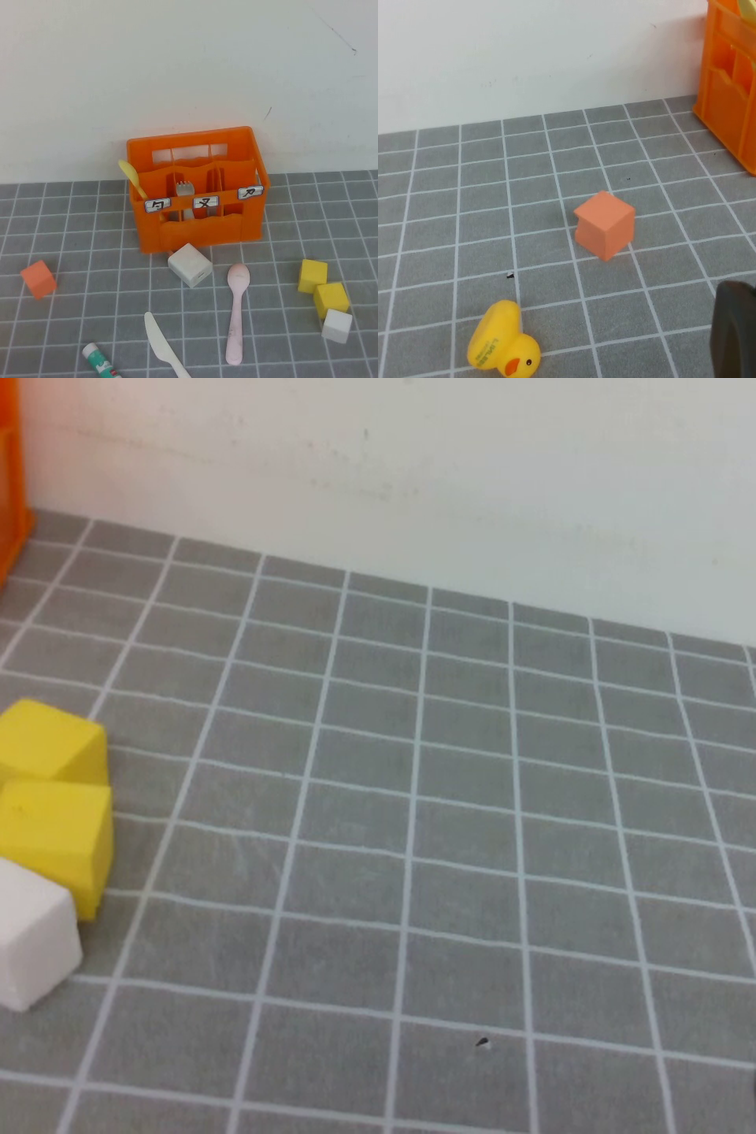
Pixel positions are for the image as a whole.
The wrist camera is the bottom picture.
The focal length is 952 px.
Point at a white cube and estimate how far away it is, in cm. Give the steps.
Pixel: (9, 931)
Edges: (18, 866), (18, 1010)
Span in the image = 1010 − 866 = 144 px
Actual span ≈ 4.8 cm
Distance = focal length × actual span / span in the image = 952 × 4.8 / 144 = 31.7 cm
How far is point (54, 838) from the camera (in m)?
0.337
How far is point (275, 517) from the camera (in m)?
0.599
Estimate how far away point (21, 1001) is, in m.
0.317
